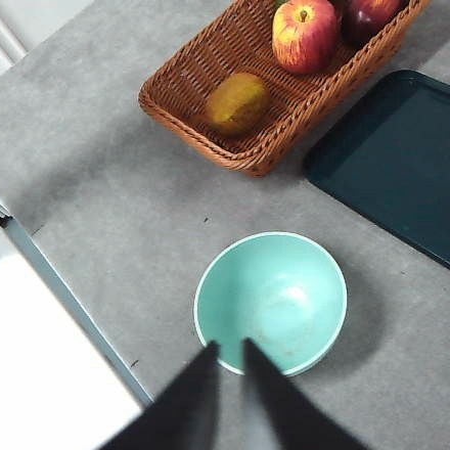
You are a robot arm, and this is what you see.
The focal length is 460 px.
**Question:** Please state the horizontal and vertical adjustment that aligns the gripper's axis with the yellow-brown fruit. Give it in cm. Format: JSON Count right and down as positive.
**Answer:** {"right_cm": 0.8, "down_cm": -3.6}

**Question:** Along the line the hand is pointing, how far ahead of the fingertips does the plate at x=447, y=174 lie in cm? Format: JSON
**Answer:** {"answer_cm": 30.6}

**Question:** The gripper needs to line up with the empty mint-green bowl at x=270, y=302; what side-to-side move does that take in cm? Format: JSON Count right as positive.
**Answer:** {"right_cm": 3.7}

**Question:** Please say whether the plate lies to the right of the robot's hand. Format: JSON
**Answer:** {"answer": true}

